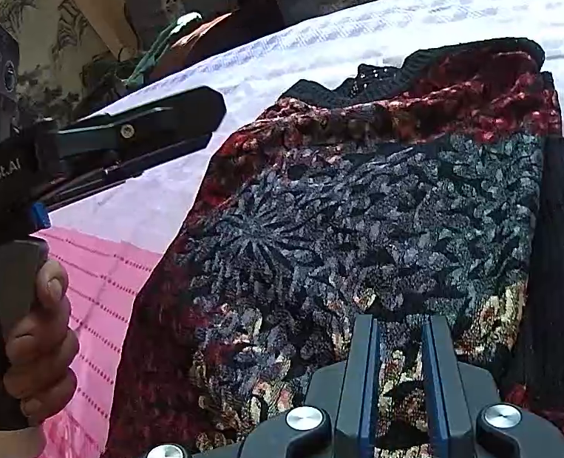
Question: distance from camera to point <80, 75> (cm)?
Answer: Point <80, 75> sits about 192.8 cm away.

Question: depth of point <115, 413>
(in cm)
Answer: About 21.2 cm from the camera.

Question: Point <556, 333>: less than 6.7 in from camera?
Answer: Yes

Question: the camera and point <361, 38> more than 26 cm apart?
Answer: Yes

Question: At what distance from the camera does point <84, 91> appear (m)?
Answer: Somewhere near 1.958 m.

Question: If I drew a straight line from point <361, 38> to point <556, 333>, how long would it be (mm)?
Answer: About 313 mm.

